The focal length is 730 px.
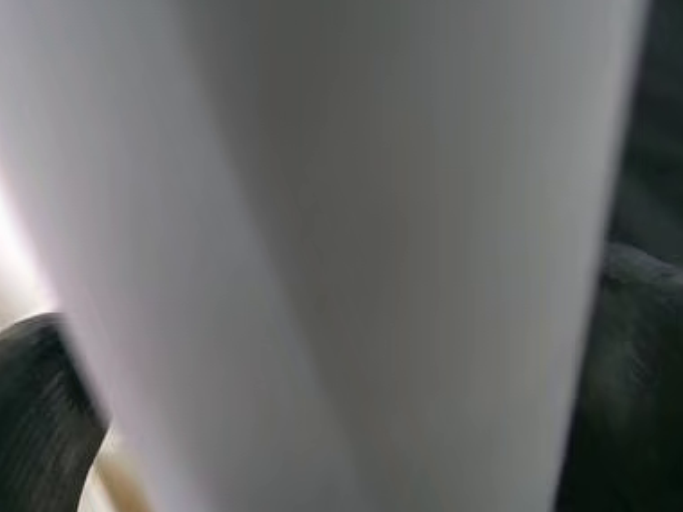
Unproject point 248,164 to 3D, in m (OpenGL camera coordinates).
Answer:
(-0.006, 0.006, -0.045)

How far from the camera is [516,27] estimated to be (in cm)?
4.9

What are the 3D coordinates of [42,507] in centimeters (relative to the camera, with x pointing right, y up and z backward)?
(-2.8, -2.4, -6.6)

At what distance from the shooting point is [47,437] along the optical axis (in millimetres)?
67

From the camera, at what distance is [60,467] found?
0.225 ft

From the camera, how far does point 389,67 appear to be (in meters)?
0.045

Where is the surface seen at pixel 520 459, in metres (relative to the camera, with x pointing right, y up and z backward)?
(0.015, -0.017, -0.062)

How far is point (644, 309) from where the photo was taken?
72 millimetres

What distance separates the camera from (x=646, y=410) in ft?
0.228

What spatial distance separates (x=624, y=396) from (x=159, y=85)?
0.052m

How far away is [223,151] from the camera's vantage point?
45mm

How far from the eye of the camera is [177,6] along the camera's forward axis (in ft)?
0.136

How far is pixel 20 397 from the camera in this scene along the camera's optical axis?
0.218ft
